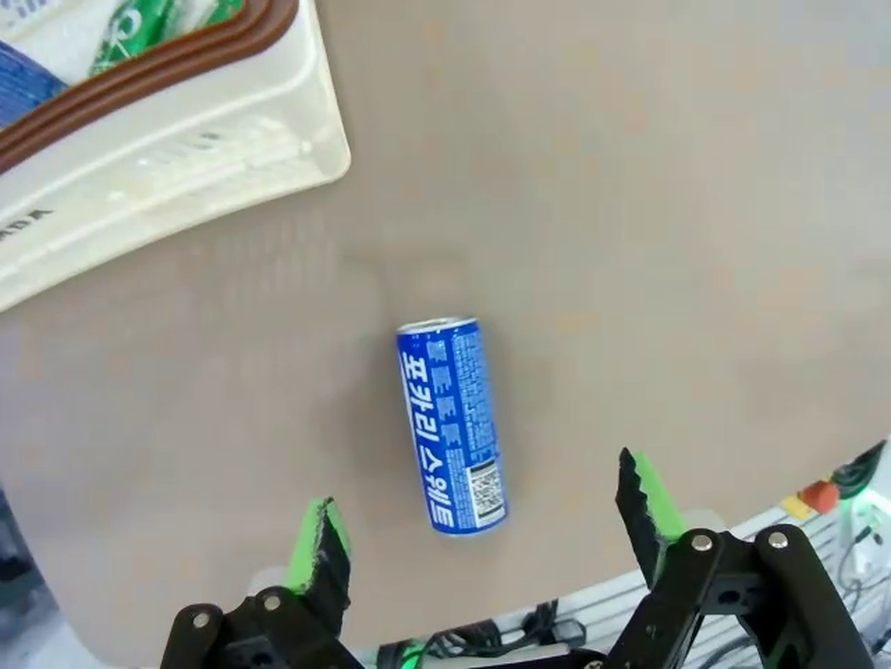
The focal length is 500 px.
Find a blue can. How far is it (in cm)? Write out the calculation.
Position in the image: (454, 423)
Edges: (412, 434), (494, 420)
Size in pixels = √((494 − 412)² + (434 − 420)²) = 83 px
Physical size ≈ 5.0 cm
Distance = focal length × physical size ÷ size in pixels = 500 × 5.0 ÷ 83 = 30.1 cm
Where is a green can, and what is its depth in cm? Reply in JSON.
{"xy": [138, 32], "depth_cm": 24.8}
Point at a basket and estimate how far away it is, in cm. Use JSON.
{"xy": [181, 147], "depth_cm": 16.4}
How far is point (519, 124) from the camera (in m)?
0.32
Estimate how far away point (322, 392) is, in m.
0.33
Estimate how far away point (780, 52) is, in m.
0.34
